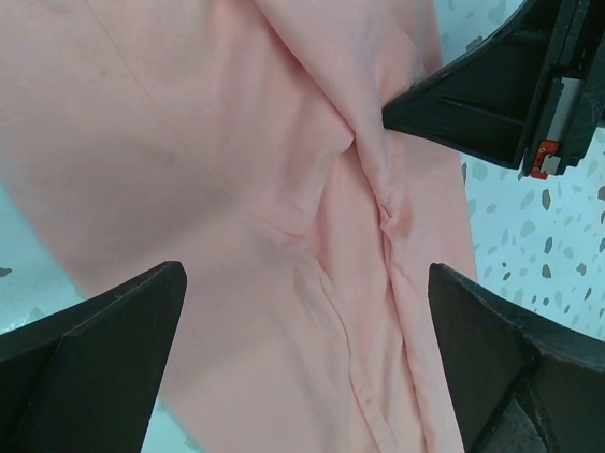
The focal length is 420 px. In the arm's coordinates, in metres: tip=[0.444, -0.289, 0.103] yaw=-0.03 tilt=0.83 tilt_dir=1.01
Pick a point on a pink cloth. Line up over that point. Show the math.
Pink cloth: at (184, 93)
Going straight down, the gripper lands at: (232, 226)
Offset right in the picture: about -0.022 m
Offset up in the picture: about 0.067 m
Picture right, in the arm's axes = (cos(yaw), sin(yaw)) = (cos(-0.03), sin(-0.03)) = (1.000, -0.030)
Picture up, in the arm's axes = (-sin(yaw), cos(yaw)) = (0.030, 1.000)
Move = offset right * picture right + offset up * picture up = -0.022 * (1.000, -0.030) + 0.067 * (0.030, 1.000) = (-0.020, 0.068) m
Goal = tip + move = (0.444, -0.289) + (-0.020, 0.068) = (0.424, -0.221) m
Length of the move = sqrt((-0.020)^2 + 0.068^2) = 0.071 m
Lined up before the move (within 0.02 m)? 0.071 >= 0.02, so no
